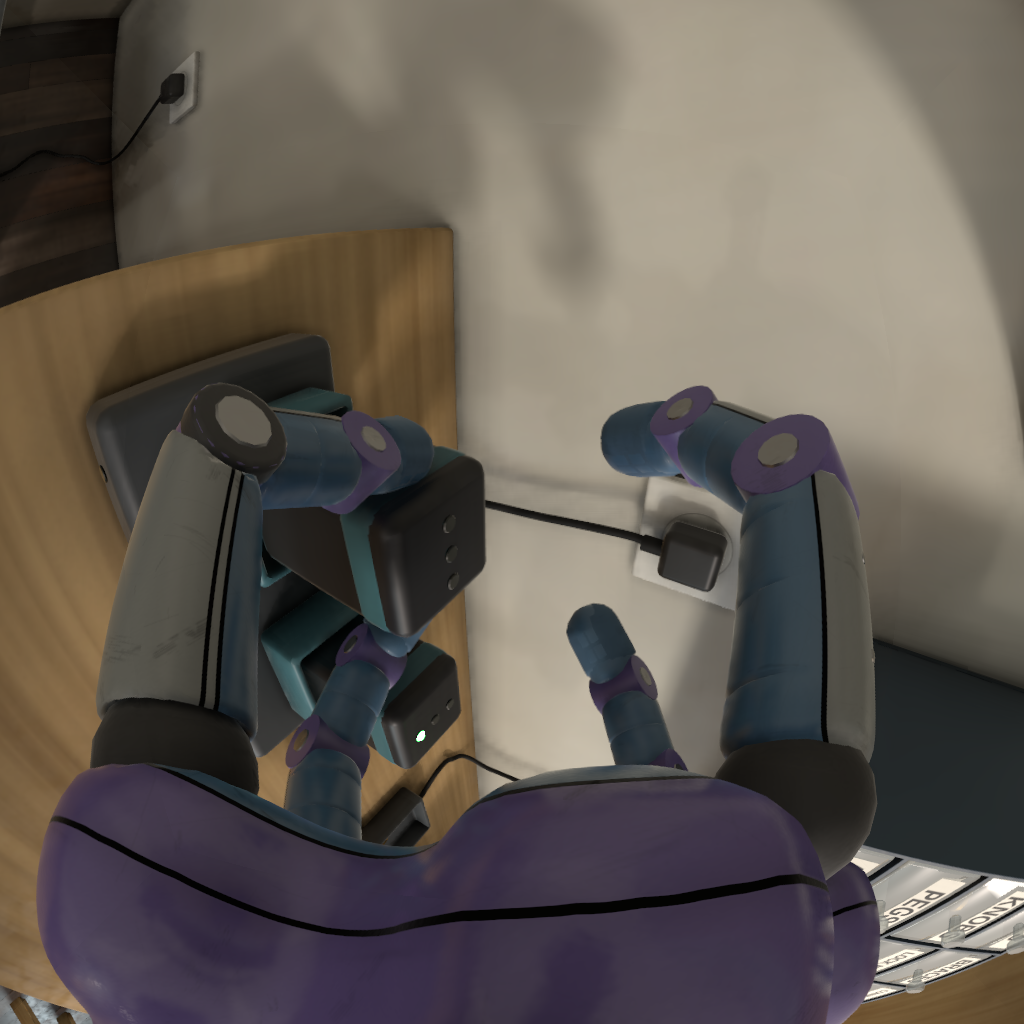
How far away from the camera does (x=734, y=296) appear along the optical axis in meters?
0.238

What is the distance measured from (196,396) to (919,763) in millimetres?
343

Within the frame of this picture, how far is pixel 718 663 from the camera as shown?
1.159ft

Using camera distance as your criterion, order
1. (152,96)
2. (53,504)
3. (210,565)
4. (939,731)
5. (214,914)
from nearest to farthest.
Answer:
(214,914), (210,565), (53,504), (939,731), (152,96)

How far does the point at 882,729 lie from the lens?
20.8cm

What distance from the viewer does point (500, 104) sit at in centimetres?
24.6

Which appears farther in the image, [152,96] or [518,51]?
[152,96]

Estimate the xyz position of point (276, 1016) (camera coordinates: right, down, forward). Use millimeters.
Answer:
(-21, 45, 24)

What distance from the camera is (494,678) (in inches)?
20.62

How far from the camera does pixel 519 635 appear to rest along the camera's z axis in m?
0.466

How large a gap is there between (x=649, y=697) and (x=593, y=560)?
0.690 feet

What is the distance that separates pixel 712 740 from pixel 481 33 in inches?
23.27

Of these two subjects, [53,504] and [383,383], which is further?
[383,383]

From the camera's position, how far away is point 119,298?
146mm

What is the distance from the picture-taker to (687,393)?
0.408ft

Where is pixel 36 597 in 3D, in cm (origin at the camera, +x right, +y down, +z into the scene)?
(-20.7, 3.7, 14.2)

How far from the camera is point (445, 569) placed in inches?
6.39

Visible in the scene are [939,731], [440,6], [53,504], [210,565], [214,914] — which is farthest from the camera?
[440,6]

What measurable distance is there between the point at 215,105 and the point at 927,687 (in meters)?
0.864

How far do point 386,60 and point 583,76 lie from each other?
0.172 m

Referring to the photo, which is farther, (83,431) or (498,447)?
(498,447)

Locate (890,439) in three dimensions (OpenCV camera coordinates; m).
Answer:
(0.213, -0.041, 0.220)

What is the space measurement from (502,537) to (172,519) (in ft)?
1.182
